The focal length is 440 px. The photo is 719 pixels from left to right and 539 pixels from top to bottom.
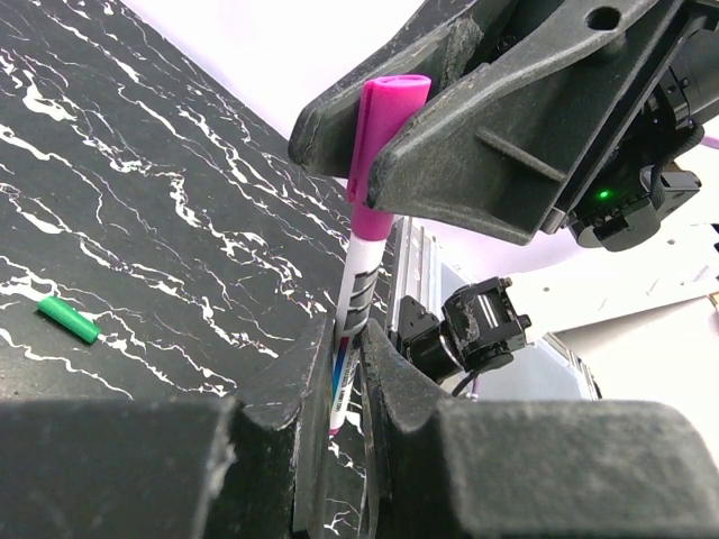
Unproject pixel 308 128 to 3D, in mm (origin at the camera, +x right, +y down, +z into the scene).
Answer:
(-9, -32, 97)

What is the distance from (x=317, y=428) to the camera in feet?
0.317

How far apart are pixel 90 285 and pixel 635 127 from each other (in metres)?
0.370

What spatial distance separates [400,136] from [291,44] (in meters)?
0.582

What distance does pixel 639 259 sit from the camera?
1.362ft

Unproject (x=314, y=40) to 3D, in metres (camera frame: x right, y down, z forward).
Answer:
(-0.050, -0.310, 0.586)

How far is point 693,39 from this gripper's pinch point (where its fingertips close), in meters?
0.185

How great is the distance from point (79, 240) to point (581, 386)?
0.921 m

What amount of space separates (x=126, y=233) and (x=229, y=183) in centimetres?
15.0

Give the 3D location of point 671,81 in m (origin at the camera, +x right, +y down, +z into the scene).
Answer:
(0.140, -0.084, 0.191)

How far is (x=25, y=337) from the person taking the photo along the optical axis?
28.0 centimetres

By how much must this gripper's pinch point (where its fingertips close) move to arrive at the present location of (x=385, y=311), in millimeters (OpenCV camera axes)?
(46, 31, 418)

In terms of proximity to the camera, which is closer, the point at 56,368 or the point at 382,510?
the point at 382,510

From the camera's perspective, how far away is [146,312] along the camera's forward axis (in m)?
0.346

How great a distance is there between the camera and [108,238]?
0.357 m

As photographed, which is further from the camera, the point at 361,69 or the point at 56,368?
the point at 56,368

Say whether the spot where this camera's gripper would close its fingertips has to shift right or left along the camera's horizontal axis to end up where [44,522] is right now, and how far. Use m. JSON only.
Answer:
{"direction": "left", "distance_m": 0.019}

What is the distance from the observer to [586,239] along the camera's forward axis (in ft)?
0.904

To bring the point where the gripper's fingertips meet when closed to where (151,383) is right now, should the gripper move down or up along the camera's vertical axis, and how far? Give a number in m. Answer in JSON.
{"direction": "down", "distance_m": 0.062}

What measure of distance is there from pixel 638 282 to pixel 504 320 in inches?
4.97

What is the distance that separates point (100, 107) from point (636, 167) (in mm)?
455

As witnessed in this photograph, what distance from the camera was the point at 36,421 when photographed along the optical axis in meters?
0.034

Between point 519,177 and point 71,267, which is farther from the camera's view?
point 71,267

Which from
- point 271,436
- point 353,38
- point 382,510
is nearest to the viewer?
point 271,436

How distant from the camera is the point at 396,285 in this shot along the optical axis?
615mm

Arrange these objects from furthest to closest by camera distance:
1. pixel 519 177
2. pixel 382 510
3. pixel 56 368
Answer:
pixel 56 368
pixel 519 177
pixel 382 510

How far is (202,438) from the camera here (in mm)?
36
